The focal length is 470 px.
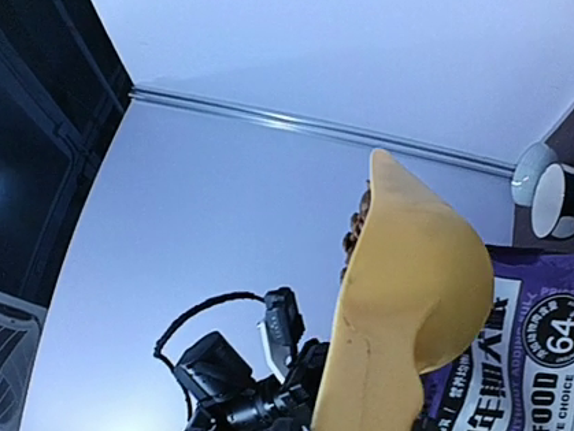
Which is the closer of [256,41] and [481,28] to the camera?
[481,28]

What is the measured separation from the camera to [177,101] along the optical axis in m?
1.069

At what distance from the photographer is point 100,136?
10.634 feet

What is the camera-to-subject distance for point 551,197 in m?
0.578

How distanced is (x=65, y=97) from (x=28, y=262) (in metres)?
1.066

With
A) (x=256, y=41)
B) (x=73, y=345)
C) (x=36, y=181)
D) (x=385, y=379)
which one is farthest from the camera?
(x=36, y=181)

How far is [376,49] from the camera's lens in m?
0.756

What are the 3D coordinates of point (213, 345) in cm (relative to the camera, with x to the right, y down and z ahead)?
(-8.1, 13.8, 48.1)

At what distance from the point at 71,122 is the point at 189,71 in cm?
227.8

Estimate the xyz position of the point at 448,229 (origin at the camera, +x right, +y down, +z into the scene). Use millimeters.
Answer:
(46, 4, 126)

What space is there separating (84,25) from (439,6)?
2.527 m

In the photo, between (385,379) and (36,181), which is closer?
(385,379)

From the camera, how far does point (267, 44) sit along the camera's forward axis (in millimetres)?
829

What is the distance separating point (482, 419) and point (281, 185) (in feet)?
2.440

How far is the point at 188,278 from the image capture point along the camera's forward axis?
0.937m

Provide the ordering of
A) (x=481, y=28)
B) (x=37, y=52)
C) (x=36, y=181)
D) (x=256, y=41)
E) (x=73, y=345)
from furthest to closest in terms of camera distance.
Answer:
1. (x=36, y=181)
2. (x=37, y=52)
3. (x=73, y=345)
4. (x=256, y=41)
5. (x=481, y=28)

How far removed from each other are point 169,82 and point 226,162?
0.255 meters

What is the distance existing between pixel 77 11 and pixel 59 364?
87.94 inches

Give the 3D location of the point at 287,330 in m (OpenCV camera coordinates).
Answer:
(-0.001, 0.111, 0.441)

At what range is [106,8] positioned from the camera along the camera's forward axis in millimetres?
850

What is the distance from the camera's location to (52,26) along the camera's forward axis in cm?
244.6

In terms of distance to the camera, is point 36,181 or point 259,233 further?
point 36,181

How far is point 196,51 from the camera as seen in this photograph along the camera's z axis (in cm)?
91.3
